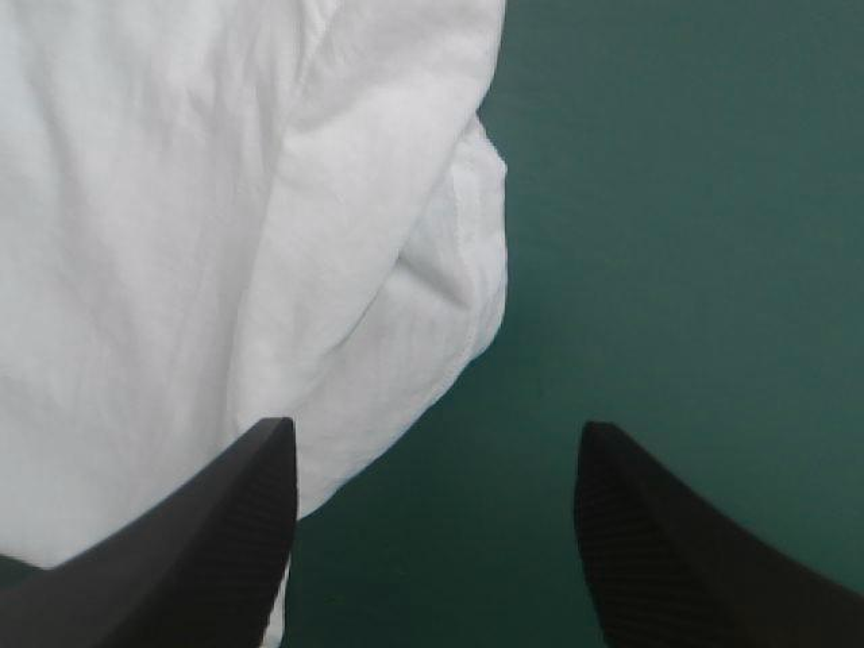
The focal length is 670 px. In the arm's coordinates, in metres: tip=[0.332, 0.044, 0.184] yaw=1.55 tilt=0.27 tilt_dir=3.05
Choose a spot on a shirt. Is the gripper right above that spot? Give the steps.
Shirt: at (164, 201)
Where the gripper would land: (429, 376)
Offset right in the image: about -0.085 m
Offset up in the image: about 0.050 m
Image right, in the arm's axes = (cos(yaw), sin(yaw)) = (cos(1.55), sin(1.55)) = (0.021, 1.000)
Image up, in the arm's axes = (-sin(yaw), cos(yaw)) = (-1.000, 0.021)
Move = offset right * image right + offset up * image up = -0.085 * (0.021, 1.000) + 0.050 * (-1.000, 0.021) = (-0.052, -0.084) m
Target = tip + move = (0.332, 0.044) + (-0.052, -0.084) = (0.280, -0.040) m
Distance to move = sqrt((-0.052)^2 + (-0.084)^2) = 0.099 m
Lined up (within 0.02 m)? 0.099 >= 0.02, so no
